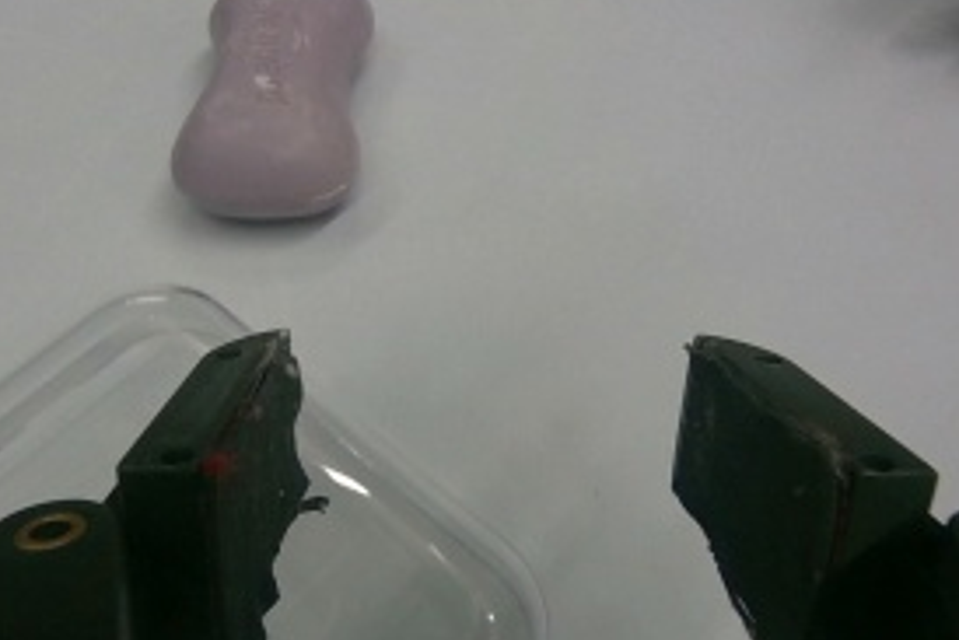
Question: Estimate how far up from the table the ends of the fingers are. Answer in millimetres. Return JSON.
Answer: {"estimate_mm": 62}

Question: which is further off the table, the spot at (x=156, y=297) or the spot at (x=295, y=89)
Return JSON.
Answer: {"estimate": "spot at (x=295, y=89)"}

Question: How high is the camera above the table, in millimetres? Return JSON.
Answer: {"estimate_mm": 164}

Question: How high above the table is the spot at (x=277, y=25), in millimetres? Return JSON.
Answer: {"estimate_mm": 30}

